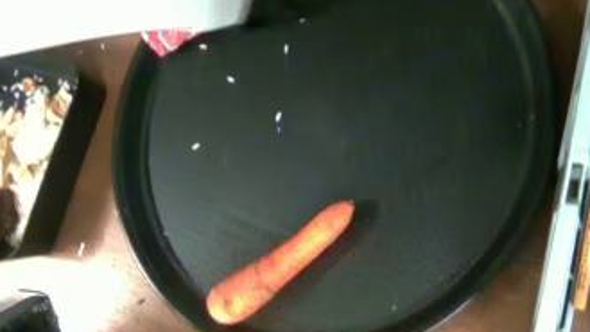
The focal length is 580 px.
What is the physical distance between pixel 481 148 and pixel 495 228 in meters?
0.06

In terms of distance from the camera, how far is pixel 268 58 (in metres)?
0.49

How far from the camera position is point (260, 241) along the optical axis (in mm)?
458

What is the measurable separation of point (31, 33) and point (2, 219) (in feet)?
1.39

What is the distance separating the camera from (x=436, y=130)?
0.42m

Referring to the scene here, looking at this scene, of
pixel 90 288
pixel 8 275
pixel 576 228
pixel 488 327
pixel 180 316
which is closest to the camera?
pixel 576 228

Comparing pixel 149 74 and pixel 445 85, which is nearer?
pixel 445 85

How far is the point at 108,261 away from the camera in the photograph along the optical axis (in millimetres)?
518

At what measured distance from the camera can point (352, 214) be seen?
0.43 metres

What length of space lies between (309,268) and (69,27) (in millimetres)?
276

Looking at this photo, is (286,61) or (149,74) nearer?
(286,61)

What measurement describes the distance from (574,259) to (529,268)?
87 millimetres

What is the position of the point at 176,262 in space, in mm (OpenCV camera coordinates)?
(-94, 77, 485)

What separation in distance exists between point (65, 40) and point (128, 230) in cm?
30.5

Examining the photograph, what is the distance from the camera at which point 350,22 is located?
0.46 meters

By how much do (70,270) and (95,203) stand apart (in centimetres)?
6.1

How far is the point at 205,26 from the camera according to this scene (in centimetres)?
23.4

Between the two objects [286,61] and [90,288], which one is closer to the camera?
[286,61]

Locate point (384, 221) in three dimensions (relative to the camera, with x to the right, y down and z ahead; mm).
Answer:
(65, 39, 419)

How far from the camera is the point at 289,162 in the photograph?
1.512ft

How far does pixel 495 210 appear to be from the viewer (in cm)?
38.7

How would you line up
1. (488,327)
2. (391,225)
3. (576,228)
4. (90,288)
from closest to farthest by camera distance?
(576,228) → (488,327) → (391,225) → (90,288)

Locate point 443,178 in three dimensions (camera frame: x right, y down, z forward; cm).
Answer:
(10.6, 0.9, 40.7)
